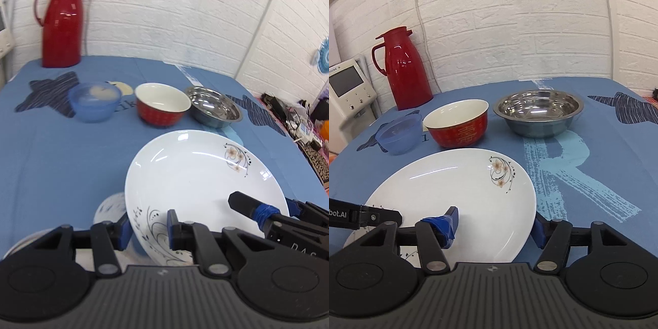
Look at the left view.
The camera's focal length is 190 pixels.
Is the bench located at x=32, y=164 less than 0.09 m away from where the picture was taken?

No.

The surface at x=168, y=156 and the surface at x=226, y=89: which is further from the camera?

The surface at x=226, y=89.

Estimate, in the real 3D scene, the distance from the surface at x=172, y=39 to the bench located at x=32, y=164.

0.642 m.

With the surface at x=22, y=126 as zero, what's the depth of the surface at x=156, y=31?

0.290 m.

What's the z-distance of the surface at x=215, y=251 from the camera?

0.071 m.

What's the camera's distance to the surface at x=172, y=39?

0.603 m.

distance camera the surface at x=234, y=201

0.176 m.

